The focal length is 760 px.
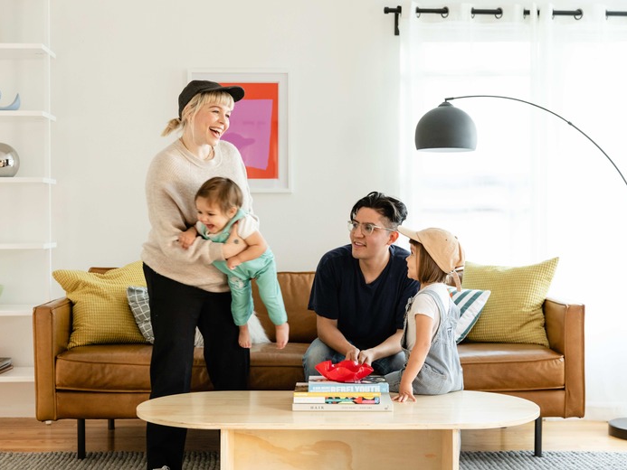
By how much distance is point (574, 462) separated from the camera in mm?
3169

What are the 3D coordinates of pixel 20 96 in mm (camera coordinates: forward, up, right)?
(4058, 745, -1573)

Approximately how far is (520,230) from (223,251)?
2.13 metres

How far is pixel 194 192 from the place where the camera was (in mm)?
2509

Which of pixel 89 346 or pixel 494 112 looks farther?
pixel 494 112

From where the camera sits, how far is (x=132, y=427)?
372 centimetres

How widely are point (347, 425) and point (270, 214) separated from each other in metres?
2.19

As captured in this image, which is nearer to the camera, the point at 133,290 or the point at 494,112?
the point at 133,290

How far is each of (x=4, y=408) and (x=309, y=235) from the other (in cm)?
188

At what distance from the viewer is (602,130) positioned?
159 inches

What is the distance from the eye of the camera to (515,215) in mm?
4044

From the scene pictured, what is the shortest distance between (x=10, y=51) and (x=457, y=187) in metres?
2.44

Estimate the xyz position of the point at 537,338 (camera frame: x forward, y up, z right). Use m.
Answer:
(3.42, -0.47, 1.01)

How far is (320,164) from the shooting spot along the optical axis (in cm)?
414

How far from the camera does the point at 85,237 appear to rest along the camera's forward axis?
13.5ft

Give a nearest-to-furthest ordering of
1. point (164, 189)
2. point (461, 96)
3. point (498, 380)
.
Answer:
1. point (164, 189)
2. point (498, 380)
3. point (461, 96)

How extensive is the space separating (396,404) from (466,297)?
4.26 feet

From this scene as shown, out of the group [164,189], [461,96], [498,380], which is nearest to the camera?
[164,189]

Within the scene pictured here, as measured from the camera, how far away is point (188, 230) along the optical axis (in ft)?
8.12

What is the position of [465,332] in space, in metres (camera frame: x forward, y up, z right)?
(3.46, -0.44, 0.69)

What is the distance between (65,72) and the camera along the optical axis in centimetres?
408

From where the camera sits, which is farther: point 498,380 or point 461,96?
point 461,96

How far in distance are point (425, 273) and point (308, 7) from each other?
213 centimetres
